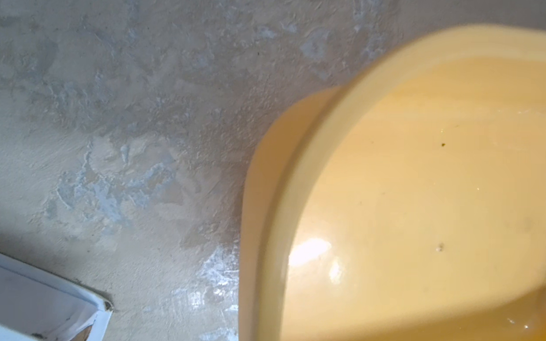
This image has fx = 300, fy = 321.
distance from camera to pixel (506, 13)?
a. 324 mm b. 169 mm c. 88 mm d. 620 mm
b
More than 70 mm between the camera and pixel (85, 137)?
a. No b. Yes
b
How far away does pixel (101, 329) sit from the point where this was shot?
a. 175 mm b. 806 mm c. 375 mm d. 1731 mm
a
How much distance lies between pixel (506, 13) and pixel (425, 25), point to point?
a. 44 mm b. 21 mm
a
